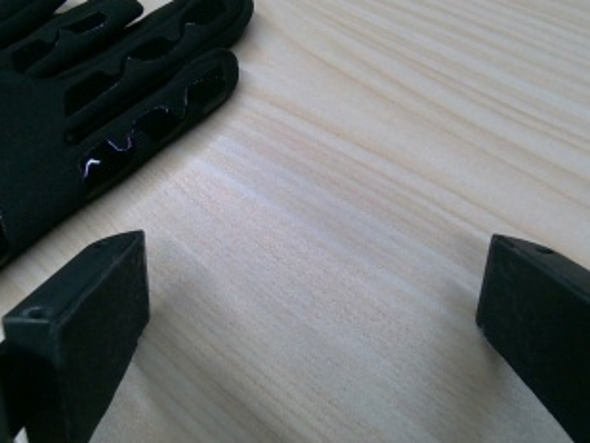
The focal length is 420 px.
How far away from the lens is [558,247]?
11.7cm

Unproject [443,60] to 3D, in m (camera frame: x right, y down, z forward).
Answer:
(0.053, -0.058, 0.151)

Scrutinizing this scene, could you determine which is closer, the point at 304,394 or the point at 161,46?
the point at 304,394

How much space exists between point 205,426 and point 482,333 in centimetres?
7.0

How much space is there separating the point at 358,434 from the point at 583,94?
0.438 ft

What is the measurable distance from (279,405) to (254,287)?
2.9 cm

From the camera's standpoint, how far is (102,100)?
119 mm

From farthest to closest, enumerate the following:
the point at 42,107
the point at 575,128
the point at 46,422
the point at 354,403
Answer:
the point at 575,128, the point at 42,107, the point at 354,403, the point at 46,422

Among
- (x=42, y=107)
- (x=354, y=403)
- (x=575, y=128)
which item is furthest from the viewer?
(x=575, y=128)

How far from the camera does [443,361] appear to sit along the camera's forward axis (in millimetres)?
100

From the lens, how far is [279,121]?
0.133m

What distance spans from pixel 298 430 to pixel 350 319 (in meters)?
0.028

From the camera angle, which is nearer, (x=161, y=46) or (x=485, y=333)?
(x=485, y=333)

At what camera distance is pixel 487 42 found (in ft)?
0.515

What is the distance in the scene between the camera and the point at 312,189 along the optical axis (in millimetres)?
121

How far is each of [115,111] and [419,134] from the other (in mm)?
94

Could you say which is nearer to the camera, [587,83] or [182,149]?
[182,149]

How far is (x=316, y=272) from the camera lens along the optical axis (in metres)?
0.109

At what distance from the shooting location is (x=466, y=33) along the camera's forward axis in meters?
0.159

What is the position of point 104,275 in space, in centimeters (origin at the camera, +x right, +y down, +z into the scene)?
(-3.2, 0.9, 6.7)

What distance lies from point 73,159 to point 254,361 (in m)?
0.074

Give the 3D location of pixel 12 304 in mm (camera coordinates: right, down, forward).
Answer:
(-71, 21, 100)

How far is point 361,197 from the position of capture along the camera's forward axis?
0.397ft
